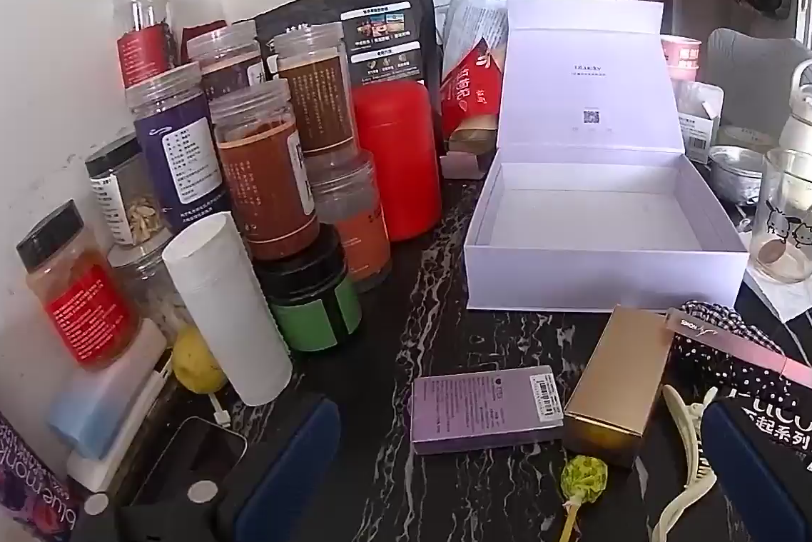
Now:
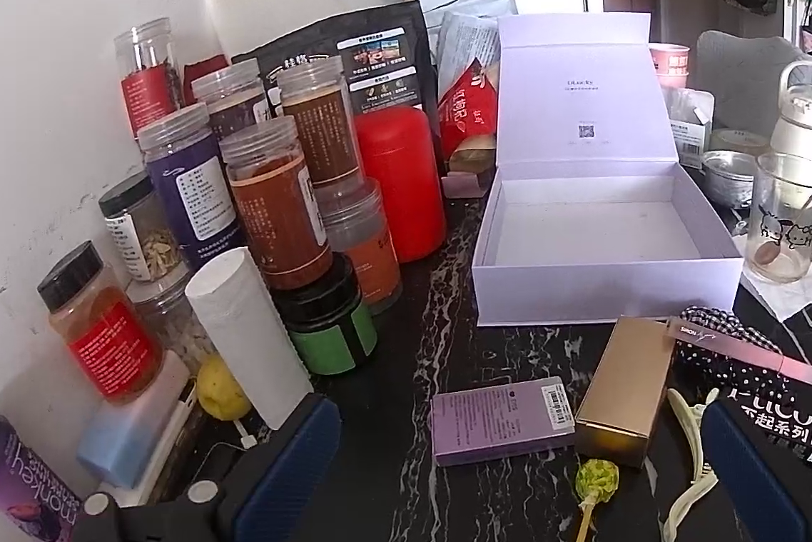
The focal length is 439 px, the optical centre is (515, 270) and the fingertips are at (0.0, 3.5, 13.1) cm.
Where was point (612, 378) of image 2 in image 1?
[605, 370]
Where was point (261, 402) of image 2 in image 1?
[237, 377]
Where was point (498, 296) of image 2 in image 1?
[490, 278]
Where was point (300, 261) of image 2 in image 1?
[285, 230]
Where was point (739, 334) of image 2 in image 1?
[741, 332]
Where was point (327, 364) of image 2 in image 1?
[308, 340]
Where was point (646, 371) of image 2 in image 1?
[642, 365]
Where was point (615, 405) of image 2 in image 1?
[607, 399]
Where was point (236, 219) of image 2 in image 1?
[221, 184]
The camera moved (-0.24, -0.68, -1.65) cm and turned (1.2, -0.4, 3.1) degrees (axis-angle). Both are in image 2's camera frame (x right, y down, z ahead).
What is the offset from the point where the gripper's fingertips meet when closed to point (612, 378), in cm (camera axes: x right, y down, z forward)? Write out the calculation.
Same point in image 1: (605, 370)
Lens distortion: small
Without the rotation = (605, 370) rotated by (-1.2, 0.4, -3.1) degrees = (614, 375)
Parallax in y = 375 - 378 = -3 px, too small to triangulate
Estimated depth ≈ 25.9 cm
Right of the camera ≈ 6.0 cm
Down from the camera ≈ 6.6 cm
Offset = (right, down, depth) - fingertips = (6.0, 6.6, 25.9) - (0.0, 3.5, 13.1) = (6.0, 3.1, 12.8) cm
Between the fingers? no
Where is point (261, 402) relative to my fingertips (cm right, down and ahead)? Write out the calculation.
Same point in image 1: (237, 377)
Lens distortion: too large to triangulate
Estimated depth ≈ 26.4 cm
Right of the camera ≈ -18.1 cm
Down from the camera ≈ 9.4 cm
Offset = (right, down, depth) - fingertips = (-18.1, 9.4, 26.4) - (0.0, 3.5, 13.1) = (-18.1, 5.9, 13.3) cm
Between the fingers? no
